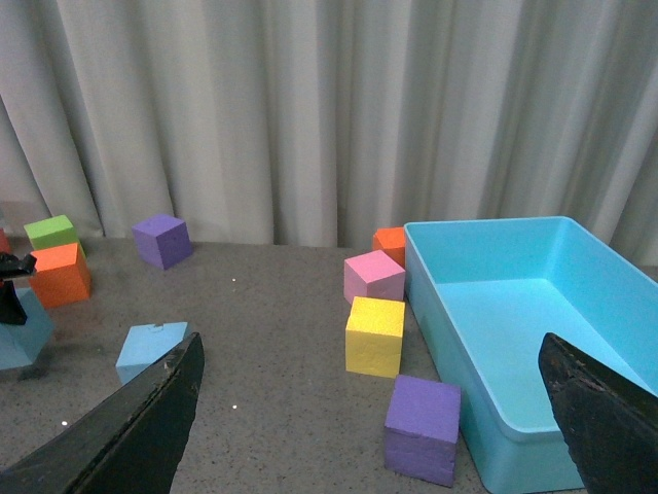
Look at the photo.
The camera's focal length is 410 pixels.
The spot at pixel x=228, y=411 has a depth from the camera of 0.41 meters.
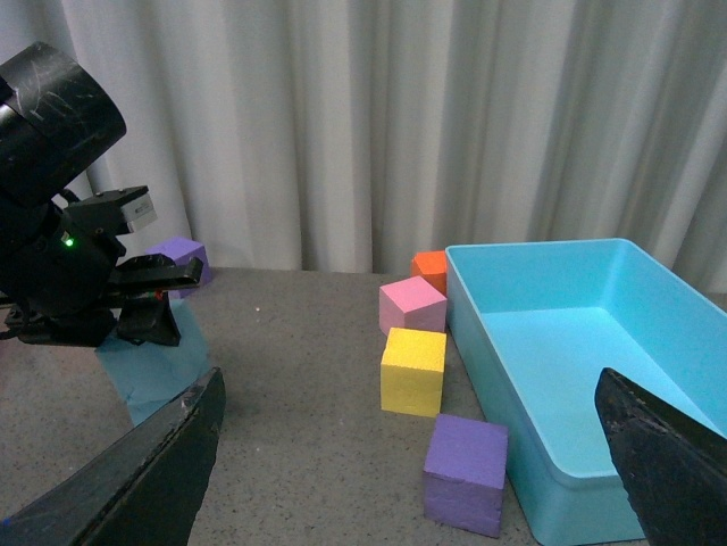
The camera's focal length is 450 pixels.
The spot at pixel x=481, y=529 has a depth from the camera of 0.34 meters.
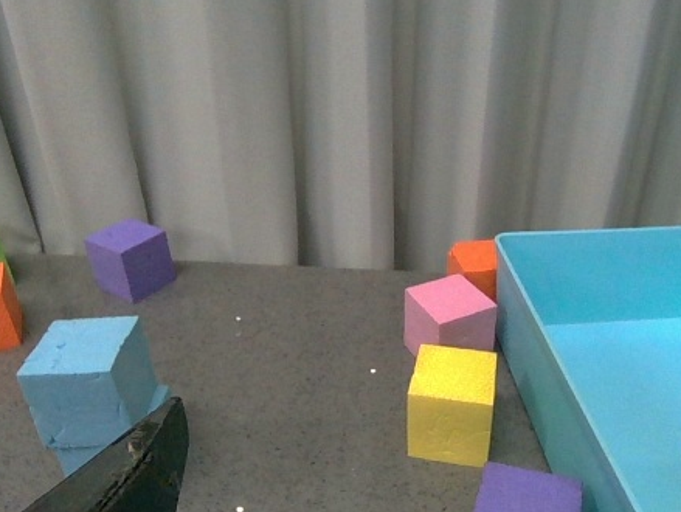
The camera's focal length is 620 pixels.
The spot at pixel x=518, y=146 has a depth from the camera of 0.68 meters.
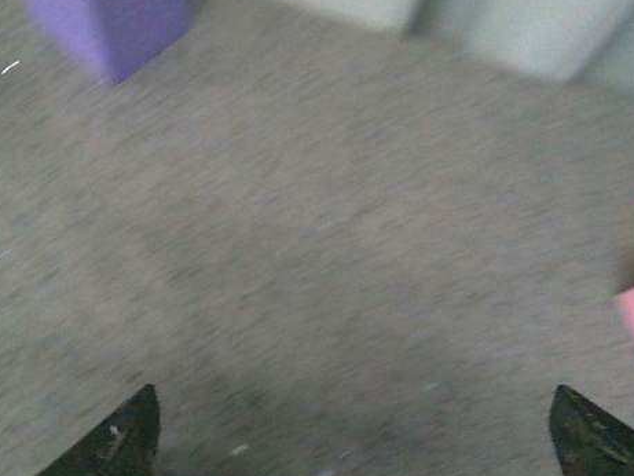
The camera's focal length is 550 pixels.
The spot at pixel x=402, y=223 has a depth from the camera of 0.26 meters.
